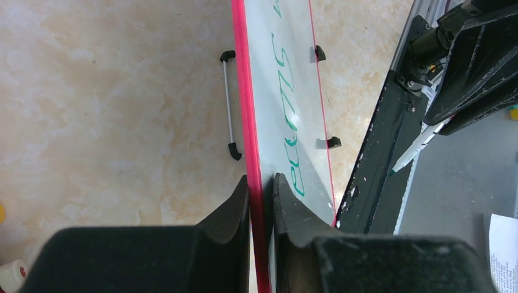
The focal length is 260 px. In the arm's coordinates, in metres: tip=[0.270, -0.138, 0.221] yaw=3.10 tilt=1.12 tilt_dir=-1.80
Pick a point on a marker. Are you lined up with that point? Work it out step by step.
Marker: at (421, 140)
Where the gripper would land if lowered straight down: (204, 193)
Error right in the image: about 0.151 m
Error up in the image: about 0.040 m
Image right, in the arm's axes = (cos(yaw), sin(yaw)) = (cos(3.10), sin(3.10)) = (-0.999, 0.042)
Image up, in the arm's axes = (-sin(yaw), cos(yaw)) = (-0.042, -0.999)
Move = error right * image right + error up * image up = 0.151 * (-0.999, 0.042) + 0.040 * (-0.042, -0.999) = (-0.153, -0.034) m
Target = tip + move = (0.270, -0.138) + (-0.153, -0.034) = (0.117, -0.172) m
Distance to move = sqrt((-0.153)^2 + (-0.034)^2) = 0.157 m
Lined up (within 0.02 m)? 0.157 >= 0.02, so no
